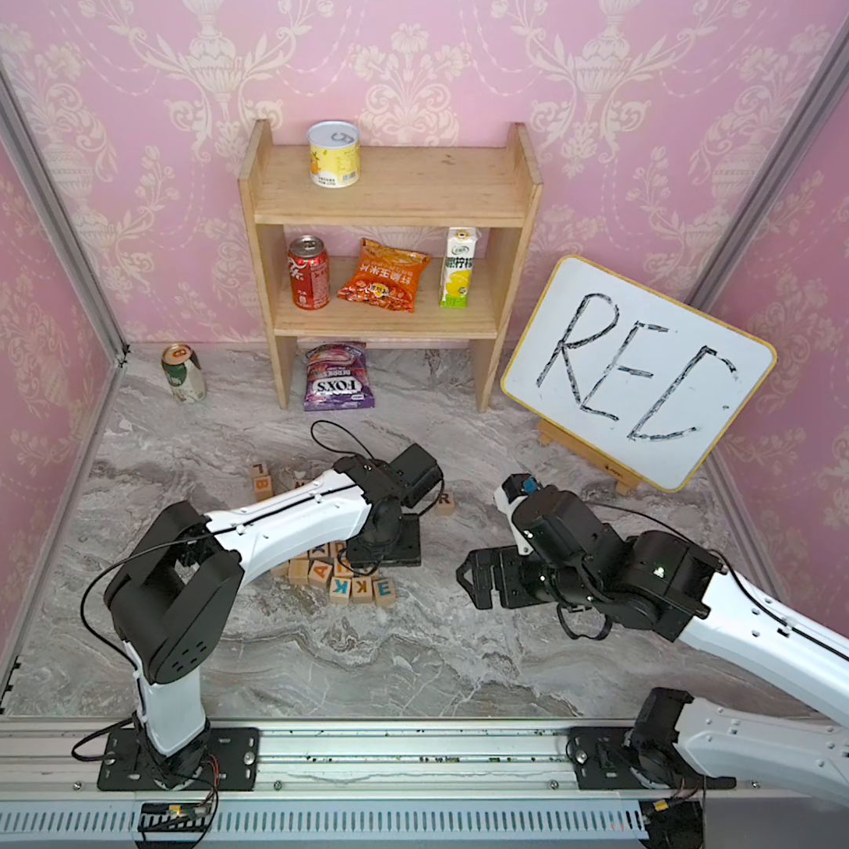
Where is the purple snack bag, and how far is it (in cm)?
(337, 376), 112.8 cm
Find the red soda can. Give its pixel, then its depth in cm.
(309, 260), 91.2 cm
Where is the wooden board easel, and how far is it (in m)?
(624, 479), 0.972 m
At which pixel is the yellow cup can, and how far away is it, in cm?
(334, 145), 80.9 cm
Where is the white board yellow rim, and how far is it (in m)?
(634, 384), 0.937 m
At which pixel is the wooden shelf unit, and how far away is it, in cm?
(497, 189), 84.2 cm
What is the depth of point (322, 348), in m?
1.18
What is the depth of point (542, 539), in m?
0.56
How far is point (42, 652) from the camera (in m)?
0.85
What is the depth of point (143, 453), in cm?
106.6
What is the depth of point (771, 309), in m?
0.98
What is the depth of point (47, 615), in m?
0.88
